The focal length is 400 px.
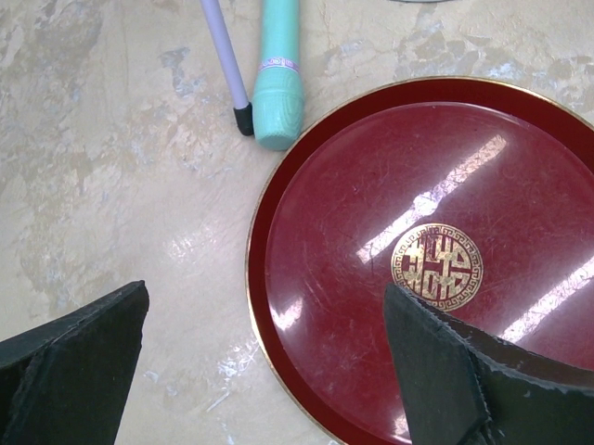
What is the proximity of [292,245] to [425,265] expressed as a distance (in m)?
0.109

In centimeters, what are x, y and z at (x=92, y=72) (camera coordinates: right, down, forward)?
(-21.3, -15.6, 40.8)

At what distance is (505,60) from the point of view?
0.342m

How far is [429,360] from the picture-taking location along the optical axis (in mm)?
102

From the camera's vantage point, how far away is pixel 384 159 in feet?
1.116

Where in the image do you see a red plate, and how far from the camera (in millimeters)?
(333, 233), 337 millimeters

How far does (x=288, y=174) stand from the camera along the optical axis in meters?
0.341

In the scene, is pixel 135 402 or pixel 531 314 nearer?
pixel 531 314

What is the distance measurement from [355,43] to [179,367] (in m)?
0.331

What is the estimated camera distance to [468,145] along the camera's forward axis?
1.088ft

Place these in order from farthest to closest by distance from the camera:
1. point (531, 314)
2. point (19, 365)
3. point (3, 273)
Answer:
point (3, 273), point (531, 314), point (19, 365)

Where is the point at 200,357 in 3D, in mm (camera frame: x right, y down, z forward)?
(-83, 117, 341)

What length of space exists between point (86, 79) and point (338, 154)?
0.277 metres

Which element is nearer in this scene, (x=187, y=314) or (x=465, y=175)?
(x=465, y=175)

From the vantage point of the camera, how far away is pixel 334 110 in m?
0.329

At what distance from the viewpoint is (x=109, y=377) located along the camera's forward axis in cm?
11.2

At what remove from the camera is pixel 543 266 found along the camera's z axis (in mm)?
308

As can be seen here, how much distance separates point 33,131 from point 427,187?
0.396 meters
